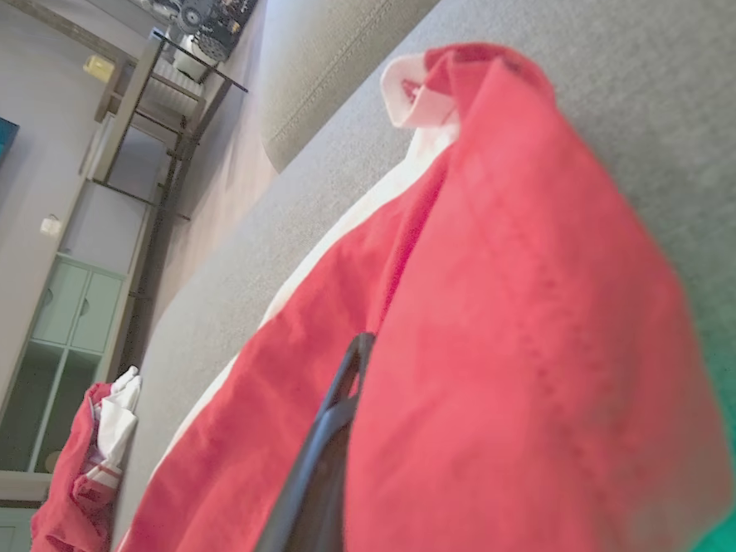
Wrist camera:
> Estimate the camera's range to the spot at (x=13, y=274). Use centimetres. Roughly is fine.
around 207 cm
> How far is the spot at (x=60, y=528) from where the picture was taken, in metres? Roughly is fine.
around 0.32 m
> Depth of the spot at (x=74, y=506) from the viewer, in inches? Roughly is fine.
around 13 in
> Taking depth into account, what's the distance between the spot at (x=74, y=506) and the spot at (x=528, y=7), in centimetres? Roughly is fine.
around 46 cm
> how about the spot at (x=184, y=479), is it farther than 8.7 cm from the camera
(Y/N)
Y
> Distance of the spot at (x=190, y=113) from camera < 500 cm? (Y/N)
Y
